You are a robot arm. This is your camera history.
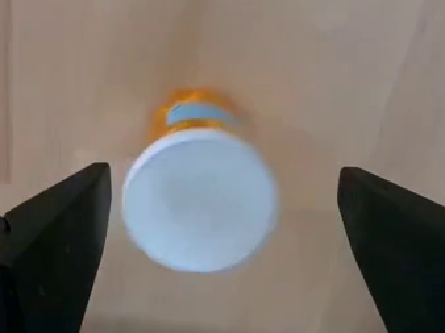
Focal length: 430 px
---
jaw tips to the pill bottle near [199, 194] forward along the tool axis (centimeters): 1.3
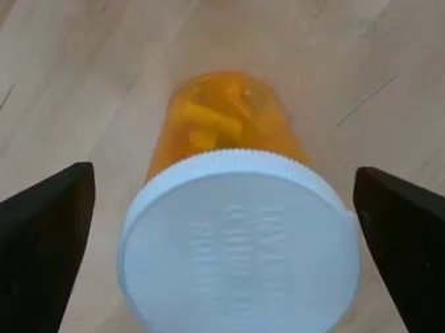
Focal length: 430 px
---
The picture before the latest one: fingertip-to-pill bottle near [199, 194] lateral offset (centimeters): 0.8 left
